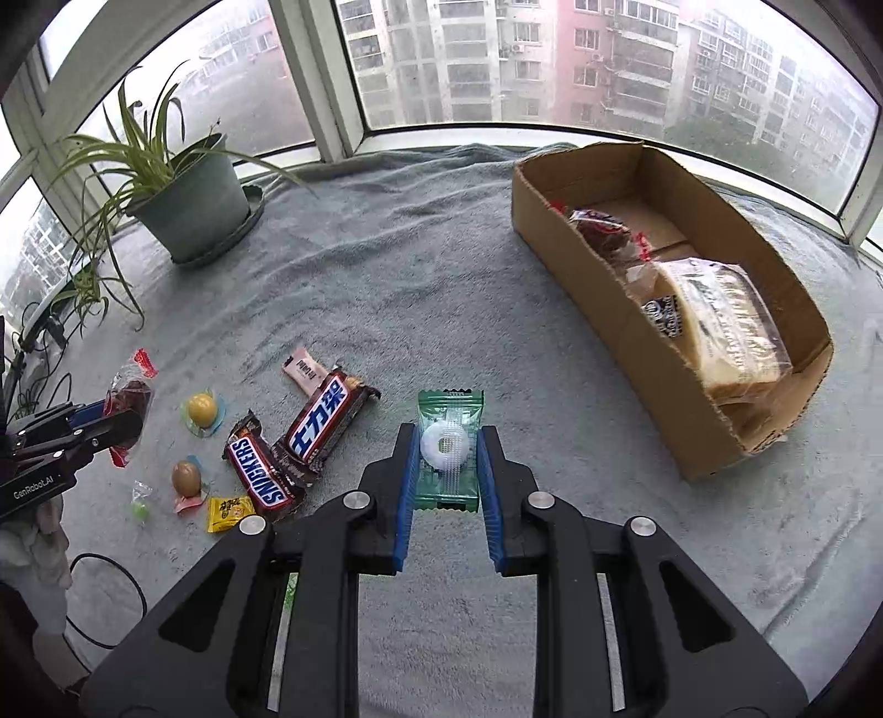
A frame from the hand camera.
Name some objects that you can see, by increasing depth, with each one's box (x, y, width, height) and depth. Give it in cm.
- yellow wrapped candy: [206, 496, 50, 36]; 16.7 cm
- Snickers bar: [224, 411, 91, 110]; 17.0 cm
- brown packaged egg: [172, 460, 29, 38]; 17.8 cm
- Snickers bar: [273, 367, 108, 107]; 18.3 cm
- cardboard box: [512, 143, 321, 336]; 24.4 cm

